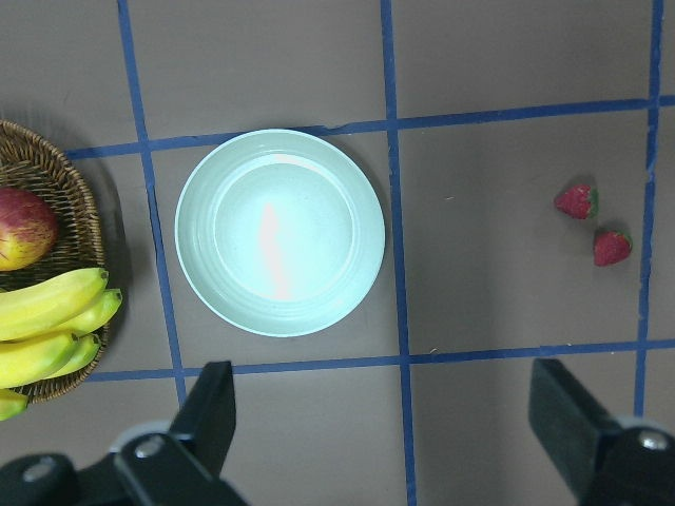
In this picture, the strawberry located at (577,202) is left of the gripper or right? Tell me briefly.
My answer: right.

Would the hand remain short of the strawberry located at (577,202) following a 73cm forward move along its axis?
no

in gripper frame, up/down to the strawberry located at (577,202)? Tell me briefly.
Offset is 2.2cm up.

